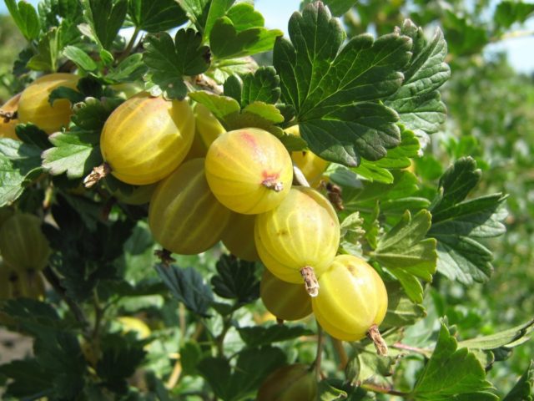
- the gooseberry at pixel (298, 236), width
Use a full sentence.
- From the image, the width of the gooseberry at pixel (298, 236) is estimated at 0.018 metres.
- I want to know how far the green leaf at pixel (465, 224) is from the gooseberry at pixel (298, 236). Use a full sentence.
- Measured in 3D, the distance from the green leaf at pixel (465, 224) to the gooseberry at pixel (298, 236) is 0.063 metres.
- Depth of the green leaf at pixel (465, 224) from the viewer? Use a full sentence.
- The green leaf at pixel (465, 224) lies at roughly 0.229 metres from the camera.
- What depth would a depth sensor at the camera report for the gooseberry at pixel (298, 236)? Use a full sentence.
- The gooseberry at pixel (298, 236) appears at a camera distance of 0.185 metres.
